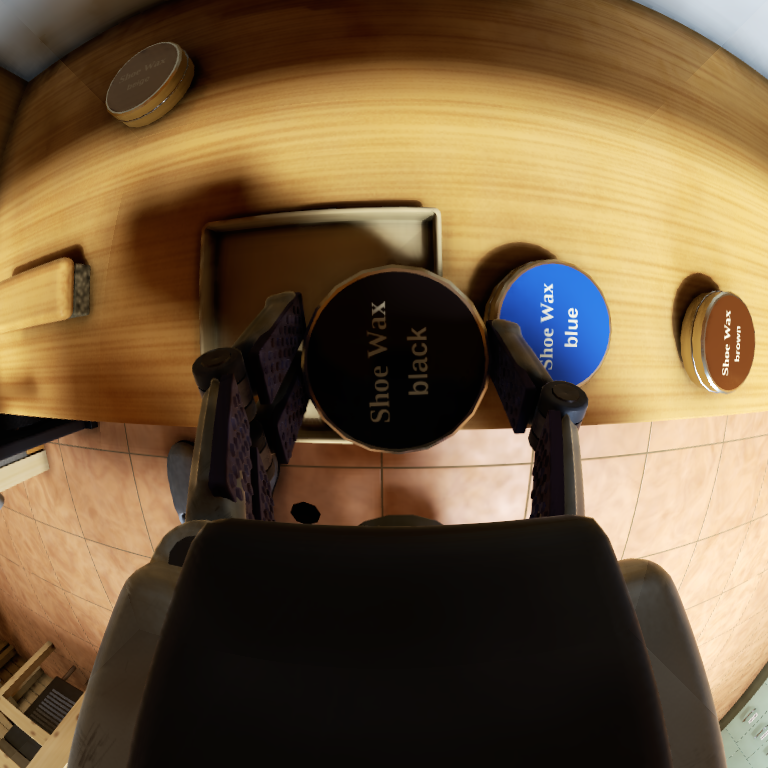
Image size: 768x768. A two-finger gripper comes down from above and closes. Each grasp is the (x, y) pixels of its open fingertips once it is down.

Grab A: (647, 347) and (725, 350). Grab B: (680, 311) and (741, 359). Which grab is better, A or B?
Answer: B

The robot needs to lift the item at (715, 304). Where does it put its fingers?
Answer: [[708, 401], [712, 278]]

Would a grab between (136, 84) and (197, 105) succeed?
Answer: No

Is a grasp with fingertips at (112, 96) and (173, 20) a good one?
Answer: No

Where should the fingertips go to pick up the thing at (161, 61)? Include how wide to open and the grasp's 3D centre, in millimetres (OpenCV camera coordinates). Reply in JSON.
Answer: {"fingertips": [[114, 130], [197, 48]], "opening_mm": 90, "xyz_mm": [-176, -226, 170]}

